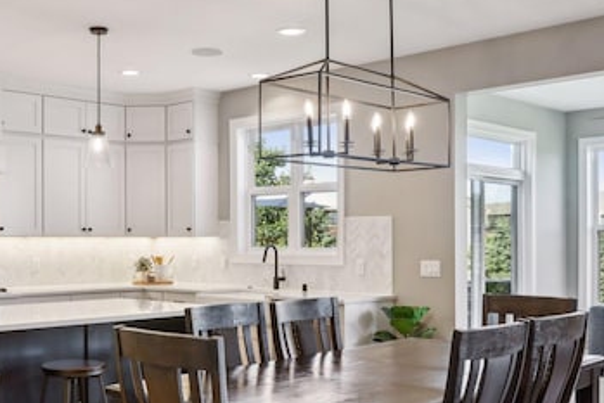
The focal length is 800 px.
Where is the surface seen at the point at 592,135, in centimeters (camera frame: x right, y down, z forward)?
(291, -65, 858)

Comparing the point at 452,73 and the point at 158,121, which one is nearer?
the point at 452,73

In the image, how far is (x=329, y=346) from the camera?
12.6 feet

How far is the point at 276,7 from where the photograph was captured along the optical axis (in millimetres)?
4622

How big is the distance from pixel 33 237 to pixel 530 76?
4021mm

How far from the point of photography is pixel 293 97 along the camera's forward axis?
6575mm

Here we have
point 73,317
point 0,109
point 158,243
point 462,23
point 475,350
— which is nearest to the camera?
point 475,350

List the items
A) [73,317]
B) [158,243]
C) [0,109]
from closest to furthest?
[73,317] < [0,109] < [158,243]

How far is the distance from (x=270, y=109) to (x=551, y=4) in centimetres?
261

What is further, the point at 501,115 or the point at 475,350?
the point at 501,115

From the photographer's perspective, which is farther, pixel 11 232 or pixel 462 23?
pixel 11 232

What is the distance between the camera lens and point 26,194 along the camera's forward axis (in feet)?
20.9

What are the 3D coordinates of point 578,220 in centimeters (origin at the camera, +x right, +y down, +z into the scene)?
(280, 21, 861)

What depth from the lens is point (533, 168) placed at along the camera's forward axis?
8.13 metres

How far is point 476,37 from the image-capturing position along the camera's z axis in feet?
17.9

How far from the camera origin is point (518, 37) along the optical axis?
5413mm

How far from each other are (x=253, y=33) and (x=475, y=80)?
60.2 inches

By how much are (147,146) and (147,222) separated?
0.68 m

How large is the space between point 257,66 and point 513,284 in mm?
3513

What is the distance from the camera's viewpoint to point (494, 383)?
2659mm

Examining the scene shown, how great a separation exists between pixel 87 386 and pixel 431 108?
3.07 metres

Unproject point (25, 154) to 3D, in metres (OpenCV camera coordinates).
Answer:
(-2.25, -0.39, 6.37)

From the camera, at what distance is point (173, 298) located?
263 inches
